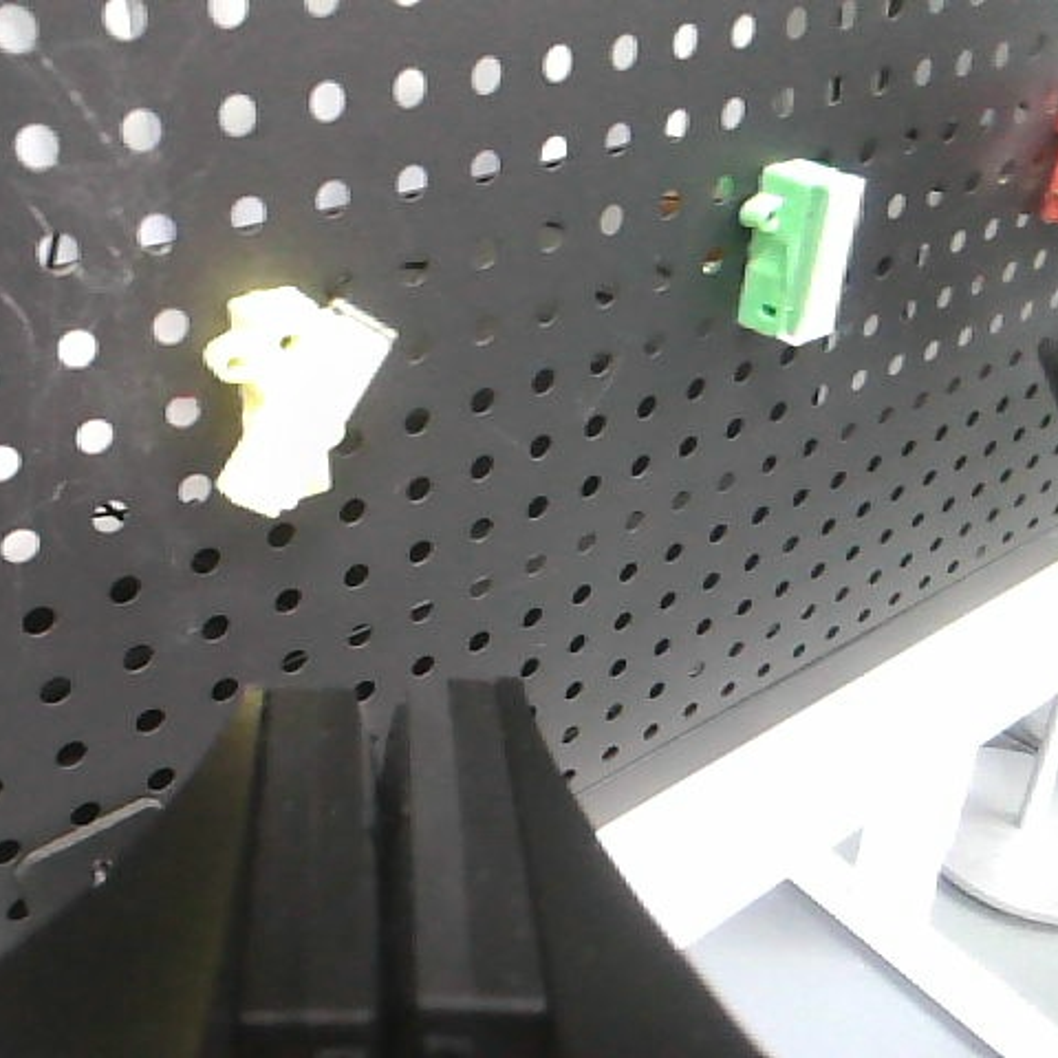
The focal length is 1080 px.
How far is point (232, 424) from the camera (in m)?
0.199
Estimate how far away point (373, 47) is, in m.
0.182
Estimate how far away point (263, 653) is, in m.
0.225
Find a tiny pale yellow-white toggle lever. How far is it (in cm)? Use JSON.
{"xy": [292, 397], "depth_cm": 18.6}
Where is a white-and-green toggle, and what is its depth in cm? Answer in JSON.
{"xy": [796, 250], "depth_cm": 23.7}
